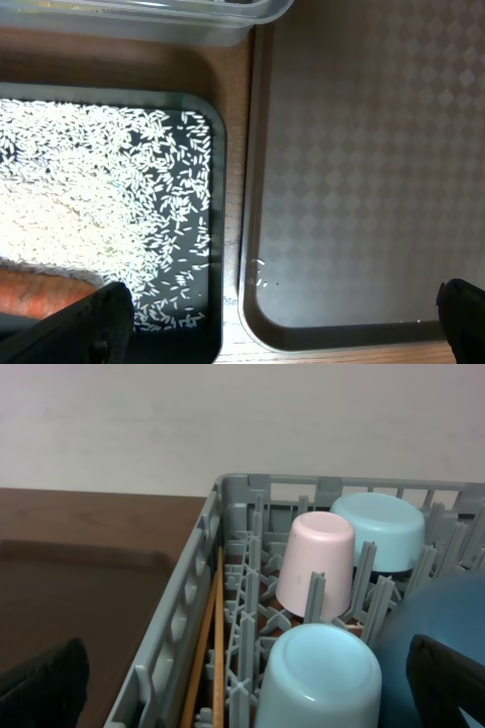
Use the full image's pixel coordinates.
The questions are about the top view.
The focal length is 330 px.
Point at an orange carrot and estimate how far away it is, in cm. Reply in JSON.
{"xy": [18, 288], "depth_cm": 20.7}
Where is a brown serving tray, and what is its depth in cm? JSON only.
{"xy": [401, 152], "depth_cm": 26.7}
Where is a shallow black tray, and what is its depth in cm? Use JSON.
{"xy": [214, 202], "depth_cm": 24.2}
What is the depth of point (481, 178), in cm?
28.8
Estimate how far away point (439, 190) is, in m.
0.281
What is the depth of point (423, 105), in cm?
26.4
